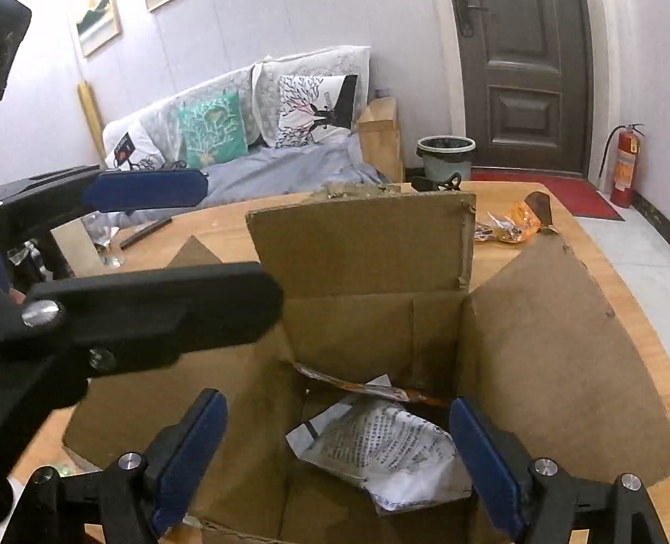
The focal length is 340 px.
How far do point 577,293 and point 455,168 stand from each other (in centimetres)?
146.3

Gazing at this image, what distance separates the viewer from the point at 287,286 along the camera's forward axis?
23.1 cm

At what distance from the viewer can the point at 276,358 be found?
0.241 meters

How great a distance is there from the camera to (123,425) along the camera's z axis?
11.3 centimetres

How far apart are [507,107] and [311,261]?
210.7 centimetres

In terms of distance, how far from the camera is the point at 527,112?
1.682 meters

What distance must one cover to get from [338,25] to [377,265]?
178.3 centimetres

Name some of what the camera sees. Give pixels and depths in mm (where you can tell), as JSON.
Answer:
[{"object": "sofa", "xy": [290, 168], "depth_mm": 1324}, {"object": "open cardboard box", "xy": [356, 310], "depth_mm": 235}, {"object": "orange-red snack bag", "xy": [351, 384]}, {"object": "white snack bag", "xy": [383, 446], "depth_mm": 198}]

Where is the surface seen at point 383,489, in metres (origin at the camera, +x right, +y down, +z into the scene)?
(0.030, 0.131, 0.171)

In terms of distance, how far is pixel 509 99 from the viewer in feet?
5.460

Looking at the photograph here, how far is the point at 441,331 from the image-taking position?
0.231 m

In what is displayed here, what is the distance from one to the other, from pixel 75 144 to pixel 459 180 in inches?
96.93

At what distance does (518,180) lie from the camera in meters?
1.795

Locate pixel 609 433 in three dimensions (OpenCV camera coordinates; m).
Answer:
(0.105, 0.057, 0.083)

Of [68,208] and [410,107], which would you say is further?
[410,107]

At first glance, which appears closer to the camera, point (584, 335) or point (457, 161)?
point (584, 335)

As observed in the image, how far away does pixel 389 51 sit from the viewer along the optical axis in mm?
1472

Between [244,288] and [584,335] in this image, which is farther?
[584,335]
